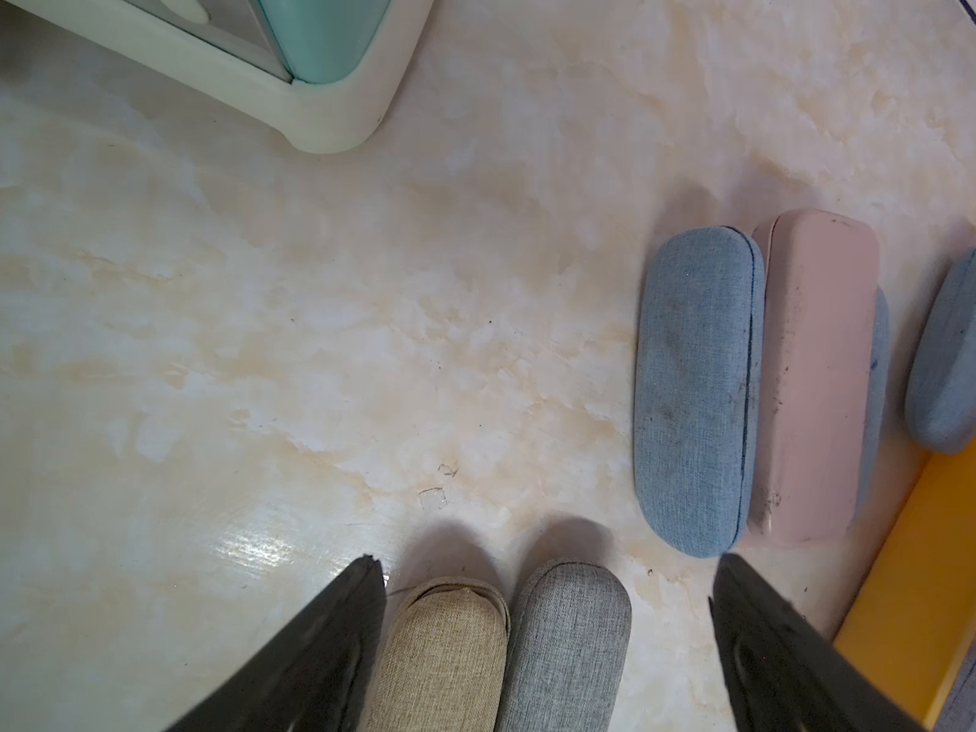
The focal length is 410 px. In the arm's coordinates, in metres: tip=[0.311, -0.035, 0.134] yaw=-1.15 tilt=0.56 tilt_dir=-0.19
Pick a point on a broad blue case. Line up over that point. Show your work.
Broad blue case: at (695, 393)
Spot straight below the gripper: (461, 457)
Error right in the picture ≈ 0.104 m
Error up in the picture ≈ 0.031 m
Picture right, in the arm's axes = (cos(yaw), sin(yaw)) = (cos(-1.15), sin(-1.15)) = (0.408, -0.913)
Picture up, in the arm's axes = (-sin(yaw), cos(yaw)) = (0.913, 0.408)
Move = error right × picture right + error up × picture up = 0.104 × (0.408, -0.913) + 0.031 × (0.913, 0.408) = (0.071, -0.082) m
Target = tip + move = (0.311, -0.035) + (0.071, -0.082) = (0.382, -0.117) m
Length of the move = √(0.071² + (-0.082)²) = 0.108 m
Already lined up (within 0.02 m)? 0.108 ≥ 0.02, so no
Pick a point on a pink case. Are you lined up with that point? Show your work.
Pink case: at (818, 374)
Spot straight below the gripper: (461, 457)
Error right in the picture ≈ 0.167 m
Error up in the picture ≈ 0.039 m
Picture right, in the arm's axes = (cos(yaw), sin(yaw)) = (cos(-1.15), sin(-1.15)) = (0.408, -0.913)
Picture up, in the arm's axes = (-sin(yaw), cos(yaw)) = (0.913, 0.408)
Move = error right × picture right + error up × picture up = 0.167 × (0.408, -0.913) + 0.039 × (0.913, 0.408) = (0.104, -0.137) m
Target = tip + move = (0.311, -0.035) + (0.104, -0.137) = (0.415, -0.172) m
Length of the move = √(0.104² + (-0.137)²) = 0.172 m
Lined up (within 0.02 m)? 0.172 ≥ 0.02, so no
